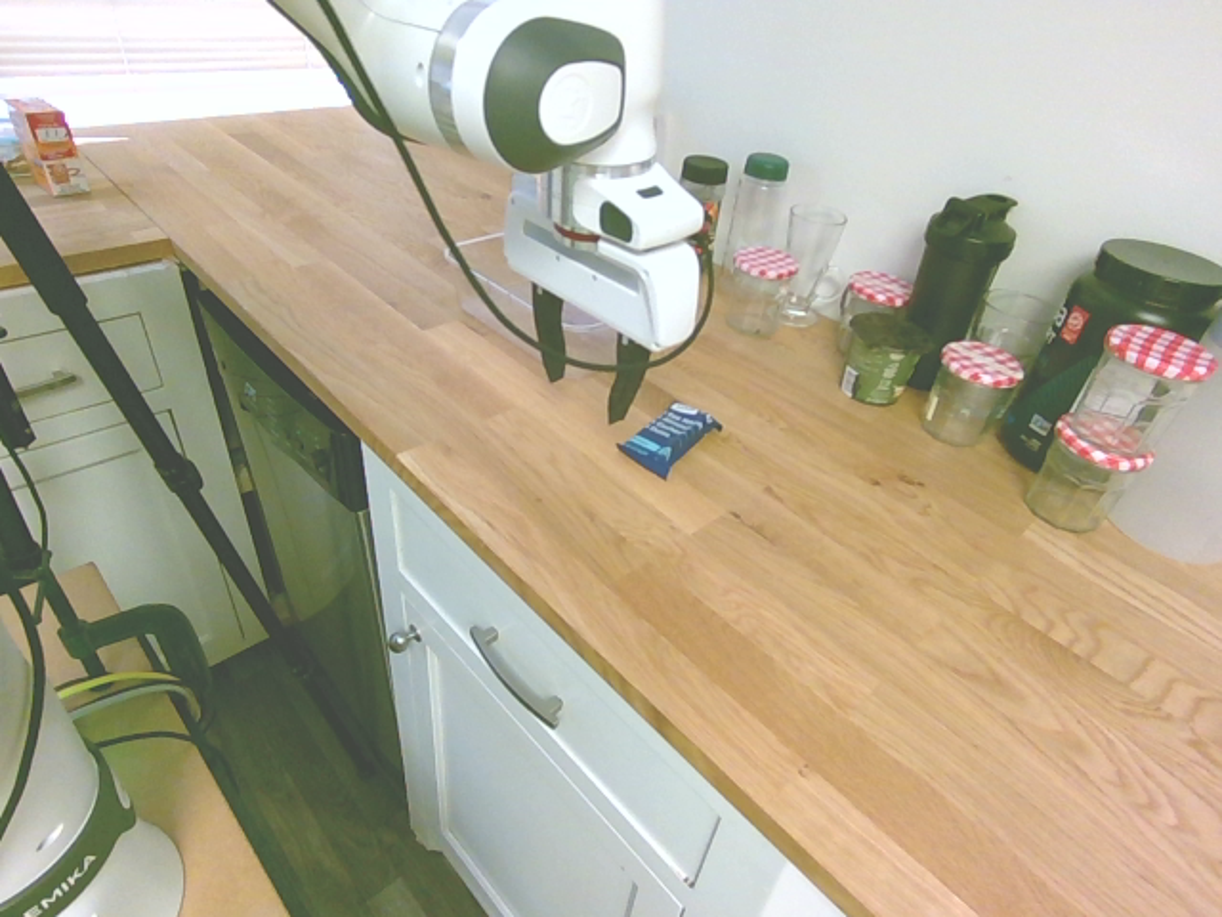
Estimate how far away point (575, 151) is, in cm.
45.2
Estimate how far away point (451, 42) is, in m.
0.419
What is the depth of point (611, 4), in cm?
44.8
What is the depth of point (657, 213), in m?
0.511
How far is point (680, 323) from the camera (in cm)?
55.2
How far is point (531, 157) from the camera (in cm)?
44.0
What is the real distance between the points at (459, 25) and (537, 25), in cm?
4.7
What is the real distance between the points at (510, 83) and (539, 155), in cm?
4.4
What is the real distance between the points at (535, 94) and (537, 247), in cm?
20.7
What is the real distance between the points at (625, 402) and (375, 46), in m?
0.316
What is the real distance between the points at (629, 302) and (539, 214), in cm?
11.3
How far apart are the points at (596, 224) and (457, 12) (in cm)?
15.7
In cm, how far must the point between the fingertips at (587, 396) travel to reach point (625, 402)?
5.5
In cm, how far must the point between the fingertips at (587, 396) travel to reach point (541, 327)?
7.4
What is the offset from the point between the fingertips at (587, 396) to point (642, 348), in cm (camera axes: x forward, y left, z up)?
-7.9, -4.7, 3.2
